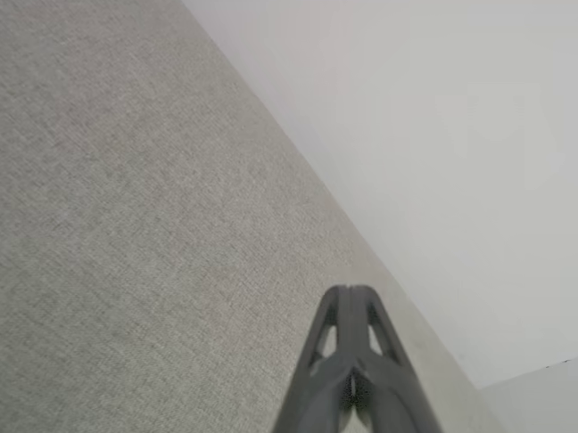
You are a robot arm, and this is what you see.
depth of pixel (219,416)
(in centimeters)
~20.1 cm.
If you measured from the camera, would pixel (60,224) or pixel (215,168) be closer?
Pixel (60,224).
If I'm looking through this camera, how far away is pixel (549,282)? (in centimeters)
~66.5 cm.
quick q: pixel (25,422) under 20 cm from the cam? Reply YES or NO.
YES.
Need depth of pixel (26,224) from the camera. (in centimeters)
~17.8 cm.
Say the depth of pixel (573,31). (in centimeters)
~46.6 cm.
